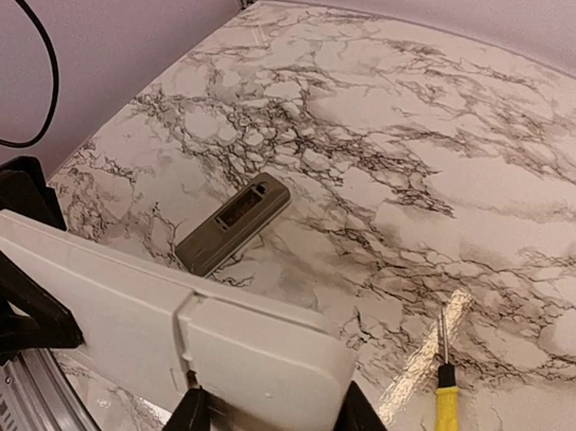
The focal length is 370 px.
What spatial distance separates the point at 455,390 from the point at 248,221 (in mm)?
244

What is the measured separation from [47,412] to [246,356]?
0.393 m

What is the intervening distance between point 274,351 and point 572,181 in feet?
1.345

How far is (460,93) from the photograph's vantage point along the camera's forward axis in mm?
422

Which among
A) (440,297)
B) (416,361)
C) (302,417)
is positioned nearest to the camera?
(302,417)

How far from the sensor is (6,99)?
46.5 cm

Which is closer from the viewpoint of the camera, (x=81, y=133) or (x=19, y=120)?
(x=19, y=120)

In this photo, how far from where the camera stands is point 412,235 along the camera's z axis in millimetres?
336

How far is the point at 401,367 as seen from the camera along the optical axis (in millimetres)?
274

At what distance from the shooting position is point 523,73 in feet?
1.382

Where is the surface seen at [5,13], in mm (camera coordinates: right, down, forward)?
(-442, -327, 396)

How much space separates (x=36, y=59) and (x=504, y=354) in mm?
749

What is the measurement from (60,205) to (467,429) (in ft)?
1.888

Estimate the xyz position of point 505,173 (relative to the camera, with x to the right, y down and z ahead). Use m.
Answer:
(0.235, -0.045, 0.347)

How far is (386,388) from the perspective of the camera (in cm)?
26.7

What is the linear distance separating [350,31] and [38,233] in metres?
0.580

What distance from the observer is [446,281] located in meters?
0.304

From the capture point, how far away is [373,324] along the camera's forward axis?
29.9 centimetres

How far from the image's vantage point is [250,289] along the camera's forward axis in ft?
1.123

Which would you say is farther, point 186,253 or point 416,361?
point 186,253

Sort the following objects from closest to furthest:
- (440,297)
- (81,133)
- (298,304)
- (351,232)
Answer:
1. (440,297)
2. (298,304)
3. (351,232)
4. (81,133)

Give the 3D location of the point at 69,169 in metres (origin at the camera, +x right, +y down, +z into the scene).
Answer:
(-0.358, -0.076, 0.525)

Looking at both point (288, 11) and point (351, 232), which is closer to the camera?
point (351, 232)
